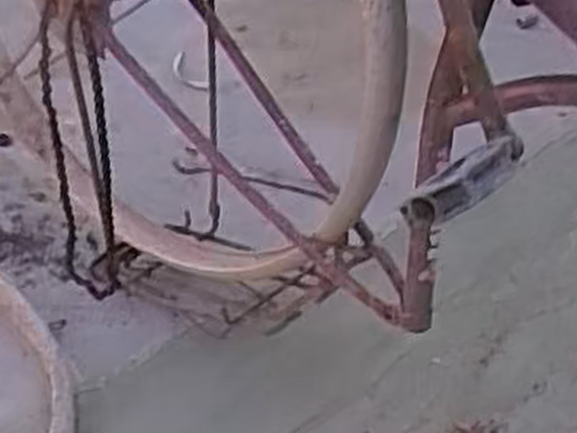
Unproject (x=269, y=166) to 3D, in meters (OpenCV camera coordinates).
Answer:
(-0.027, -0.073, 1.468)

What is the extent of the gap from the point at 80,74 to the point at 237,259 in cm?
27.8

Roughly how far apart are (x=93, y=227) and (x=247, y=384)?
0.324m

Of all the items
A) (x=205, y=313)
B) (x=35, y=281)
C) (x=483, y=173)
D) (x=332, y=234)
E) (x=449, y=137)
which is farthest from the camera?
(x=35, y=281)

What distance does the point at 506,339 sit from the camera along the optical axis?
1.164 metres

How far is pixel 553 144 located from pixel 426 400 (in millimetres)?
477

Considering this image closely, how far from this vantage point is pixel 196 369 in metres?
1.135

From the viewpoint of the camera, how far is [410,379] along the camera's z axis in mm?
1127

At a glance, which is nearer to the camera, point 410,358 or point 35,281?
point 410,358

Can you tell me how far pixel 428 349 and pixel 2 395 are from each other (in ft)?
1.583

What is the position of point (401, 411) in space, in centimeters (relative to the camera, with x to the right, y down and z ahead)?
(12.7, 21.9, 109.8)

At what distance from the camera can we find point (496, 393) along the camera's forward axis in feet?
3.652

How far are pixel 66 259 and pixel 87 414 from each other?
10.31 inches

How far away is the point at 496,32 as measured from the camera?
1602mm

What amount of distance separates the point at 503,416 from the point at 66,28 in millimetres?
625

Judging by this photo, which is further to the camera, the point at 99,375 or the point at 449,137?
the point at 99,375

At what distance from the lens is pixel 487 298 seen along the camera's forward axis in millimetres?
1212

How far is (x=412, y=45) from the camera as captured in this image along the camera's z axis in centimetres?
83.7

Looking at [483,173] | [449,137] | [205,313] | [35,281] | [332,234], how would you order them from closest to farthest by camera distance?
[483,173], [449,137], [332,234], [205,313], [35,281]

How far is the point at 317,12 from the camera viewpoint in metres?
1.570

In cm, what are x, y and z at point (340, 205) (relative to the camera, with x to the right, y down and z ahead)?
(5.1, -1.1, 97.1)

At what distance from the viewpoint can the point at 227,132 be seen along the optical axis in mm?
1477
